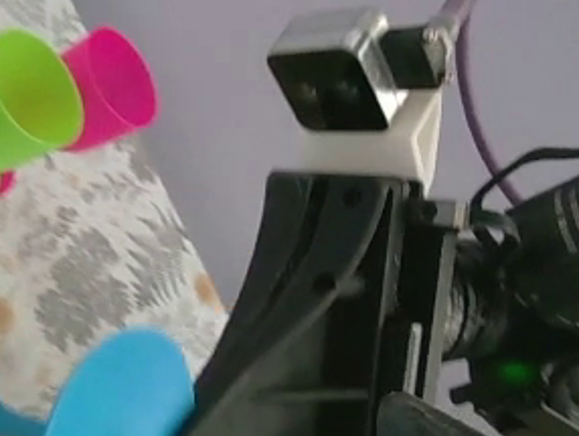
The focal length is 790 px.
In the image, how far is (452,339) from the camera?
1.058 feet

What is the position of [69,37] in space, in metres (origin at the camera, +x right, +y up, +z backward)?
(-0.241, 0.198, -0.859)

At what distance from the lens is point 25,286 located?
67.0 centimetres

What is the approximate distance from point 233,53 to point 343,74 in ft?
2.085

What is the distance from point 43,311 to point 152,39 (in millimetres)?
385

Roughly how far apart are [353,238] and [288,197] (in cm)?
3.5

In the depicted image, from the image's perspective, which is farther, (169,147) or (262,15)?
(169,147)

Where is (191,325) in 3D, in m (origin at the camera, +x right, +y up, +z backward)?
(-0.111, -0.121, -0.884)

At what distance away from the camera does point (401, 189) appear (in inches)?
11.33

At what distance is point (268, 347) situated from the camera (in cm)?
26.2

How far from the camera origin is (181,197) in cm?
98.5

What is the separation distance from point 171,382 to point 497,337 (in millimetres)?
180

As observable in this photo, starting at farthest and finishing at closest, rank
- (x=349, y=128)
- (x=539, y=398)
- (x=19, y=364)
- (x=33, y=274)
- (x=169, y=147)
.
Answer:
(x=169, y=147) → (x=33, y=274) → (x=19, y=364) → (x=539, y=398) → (x=349, y=128)

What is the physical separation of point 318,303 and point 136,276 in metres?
0.579

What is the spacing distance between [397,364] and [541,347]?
0.126m

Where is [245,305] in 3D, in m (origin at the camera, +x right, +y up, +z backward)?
(-0.016, -0.031, -0.282)

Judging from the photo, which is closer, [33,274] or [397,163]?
[397,163]

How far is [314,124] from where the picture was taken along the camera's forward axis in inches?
12.60

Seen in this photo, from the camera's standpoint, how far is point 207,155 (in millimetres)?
956

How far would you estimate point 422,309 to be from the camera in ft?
0.954

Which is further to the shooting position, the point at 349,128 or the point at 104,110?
the point at 104,110

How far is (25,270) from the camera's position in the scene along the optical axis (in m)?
0.677

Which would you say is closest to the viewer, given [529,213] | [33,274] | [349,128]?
[349,128]
